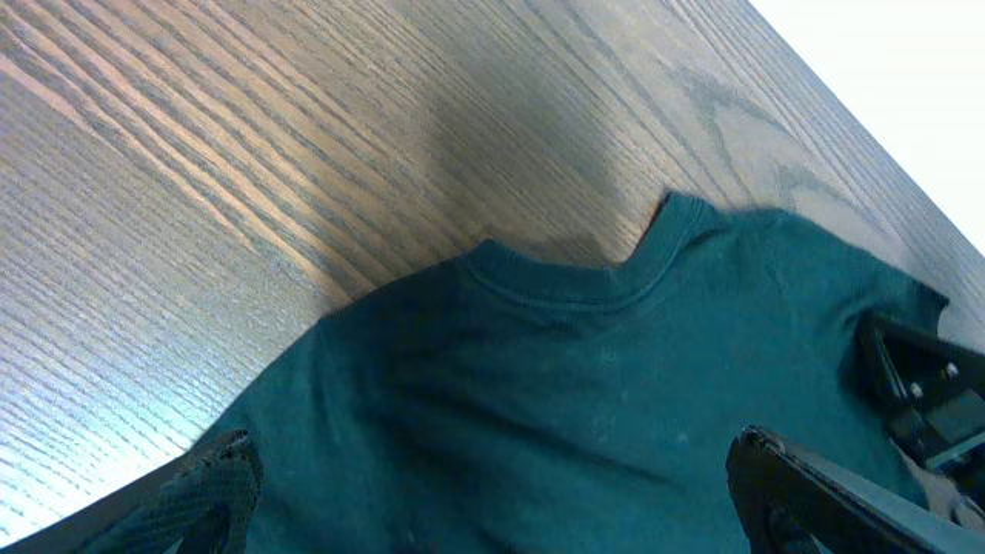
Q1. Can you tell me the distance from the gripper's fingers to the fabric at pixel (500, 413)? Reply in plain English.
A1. Distance from the claw tips to the fabric at pixel (500, 413) is estimated at 0.158 metres.

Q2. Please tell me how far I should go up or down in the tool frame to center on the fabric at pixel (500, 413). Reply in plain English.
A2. The up/down offset of the fabric at pixel (500, 413) from the tool axis, in the gripper's frame, is 0.098 metres down.

